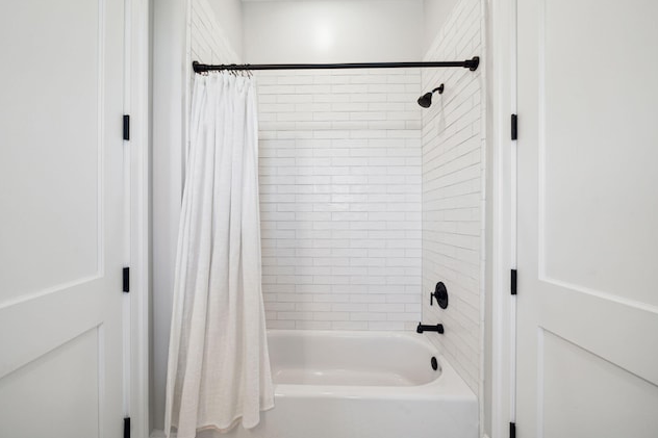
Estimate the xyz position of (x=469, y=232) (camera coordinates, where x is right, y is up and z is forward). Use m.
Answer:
(0.67, -0.06, 1.42)

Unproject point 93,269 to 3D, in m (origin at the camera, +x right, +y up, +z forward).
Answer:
(-0.78, -0.17, 0.98)

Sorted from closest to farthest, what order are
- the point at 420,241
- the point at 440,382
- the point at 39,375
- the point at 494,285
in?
the point at 39,375 < the point at 494,285 < the point at 440,382 < the point at 420,241

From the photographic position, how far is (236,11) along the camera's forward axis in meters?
2.19

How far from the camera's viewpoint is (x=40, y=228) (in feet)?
2.56

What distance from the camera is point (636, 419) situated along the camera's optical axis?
2.29 feet

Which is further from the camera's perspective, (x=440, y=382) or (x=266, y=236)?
(x=266, y=236)

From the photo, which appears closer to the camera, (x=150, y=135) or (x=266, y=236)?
(x=150, y=135)

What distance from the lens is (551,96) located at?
927 millimetres

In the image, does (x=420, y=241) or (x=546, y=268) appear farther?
(x=420, y=241)

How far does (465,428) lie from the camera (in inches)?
51.2

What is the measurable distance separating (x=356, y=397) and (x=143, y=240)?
112 centimetres

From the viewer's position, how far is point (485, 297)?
1.27 metres

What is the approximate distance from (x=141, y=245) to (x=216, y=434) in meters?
0.89

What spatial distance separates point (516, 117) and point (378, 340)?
1.66 metres

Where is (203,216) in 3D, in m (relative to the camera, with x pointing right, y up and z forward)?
(-0.54, 0.01, 1.28)

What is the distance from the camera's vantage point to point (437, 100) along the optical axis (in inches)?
73.1

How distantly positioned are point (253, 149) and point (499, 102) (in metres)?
1.03

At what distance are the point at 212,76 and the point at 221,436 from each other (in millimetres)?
1626

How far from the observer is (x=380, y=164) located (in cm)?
222

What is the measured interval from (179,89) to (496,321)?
5.40 ft

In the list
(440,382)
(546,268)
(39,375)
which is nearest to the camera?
(39,375)

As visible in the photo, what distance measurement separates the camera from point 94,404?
0.99 meters
